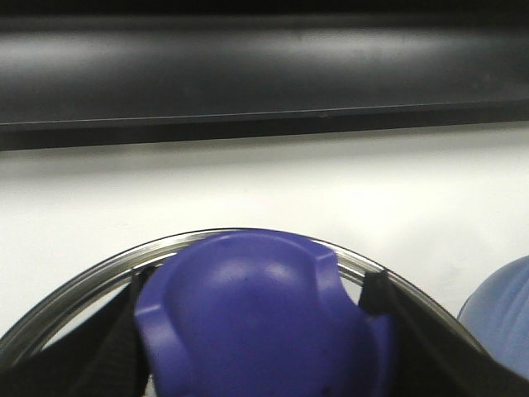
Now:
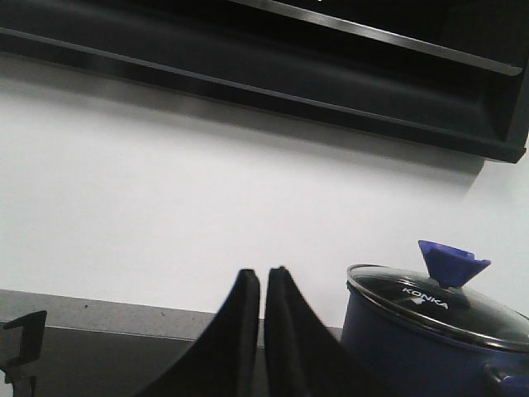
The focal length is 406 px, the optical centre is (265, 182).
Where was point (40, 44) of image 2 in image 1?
out of view
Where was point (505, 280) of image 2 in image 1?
out of view
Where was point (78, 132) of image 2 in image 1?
[0, 211]
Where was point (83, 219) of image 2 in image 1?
hidden
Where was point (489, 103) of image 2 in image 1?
out of view
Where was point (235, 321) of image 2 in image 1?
on the gripper
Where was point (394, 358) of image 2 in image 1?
out of view
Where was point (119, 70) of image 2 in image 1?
[10, 143]
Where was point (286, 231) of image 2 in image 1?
hidden
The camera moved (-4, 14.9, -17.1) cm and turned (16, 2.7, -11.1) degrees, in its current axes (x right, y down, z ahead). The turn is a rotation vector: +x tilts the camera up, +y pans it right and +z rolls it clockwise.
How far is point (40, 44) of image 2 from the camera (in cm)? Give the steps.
Match in image 1: out of view, so can't triangulate
Estimated depth ≈ 46.0 cm
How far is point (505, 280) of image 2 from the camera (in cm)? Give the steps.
Match in image 1: out of view, so can't triangulate
Estimated depth ≈ 69.3 cm
